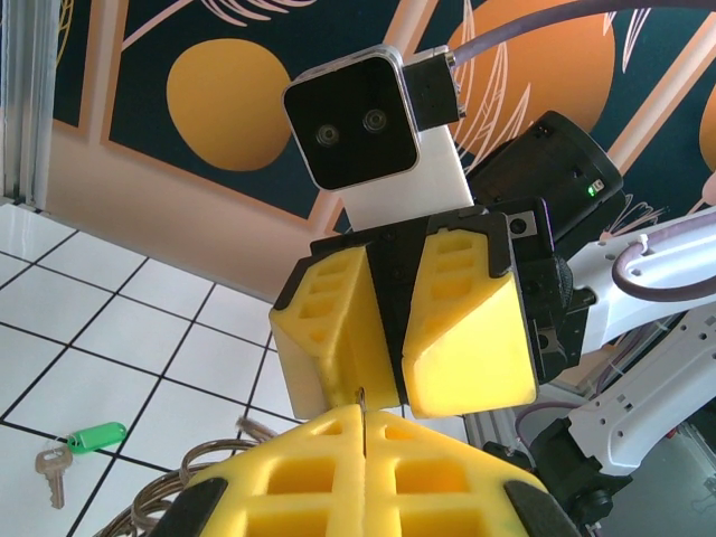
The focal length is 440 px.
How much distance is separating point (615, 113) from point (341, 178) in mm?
580

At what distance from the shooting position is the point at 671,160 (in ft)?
2.042

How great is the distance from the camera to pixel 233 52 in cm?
57.1

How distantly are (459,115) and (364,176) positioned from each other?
0.133 ft

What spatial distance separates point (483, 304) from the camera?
0.329ft

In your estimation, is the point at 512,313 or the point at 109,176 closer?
the point at 512,313

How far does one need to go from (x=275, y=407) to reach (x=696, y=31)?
68.5cm

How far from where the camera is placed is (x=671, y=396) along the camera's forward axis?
39.6 cm

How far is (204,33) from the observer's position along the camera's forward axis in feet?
1.838

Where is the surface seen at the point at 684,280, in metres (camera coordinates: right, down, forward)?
(0.213, 0.006, 0.285)

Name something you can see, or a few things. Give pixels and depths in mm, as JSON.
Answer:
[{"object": "key", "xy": [95, 436], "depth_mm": 399}]

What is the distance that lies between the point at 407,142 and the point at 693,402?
1.308 ft

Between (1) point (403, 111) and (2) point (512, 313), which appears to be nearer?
(2) point (512, 313)

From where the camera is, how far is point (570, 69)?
0.567 m

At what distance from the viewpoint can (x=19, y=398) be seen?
40.2cm

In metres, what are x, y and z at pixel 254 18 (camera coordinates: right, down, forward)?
(-0.127, -0.316, 0.550)

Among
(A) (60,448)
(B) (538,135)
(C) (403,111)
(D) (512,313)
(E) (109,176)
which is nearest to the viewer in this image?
(D) (512,313)

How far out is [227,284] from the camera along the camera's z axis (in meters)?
0.706
